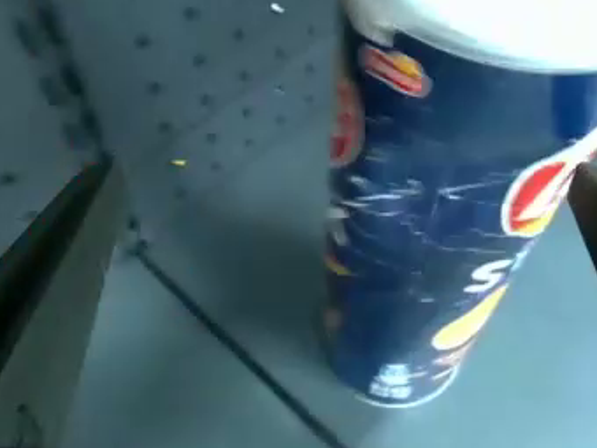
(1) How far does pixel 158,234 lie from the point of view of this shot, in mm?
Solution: 306 millimetres
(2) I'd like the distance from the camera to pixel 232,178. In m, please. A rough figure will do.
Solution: 0.33 metres
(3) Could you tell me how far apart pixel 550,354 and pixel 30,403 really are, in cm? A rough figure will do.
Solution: 24 centimetres
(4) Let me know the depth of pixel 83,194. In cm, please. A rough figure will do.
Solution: 11 centimetres
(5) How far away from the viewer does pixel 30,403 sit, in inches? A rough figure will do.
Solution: 3 inches
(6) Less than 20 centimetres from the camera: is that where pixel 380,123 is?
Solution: yes
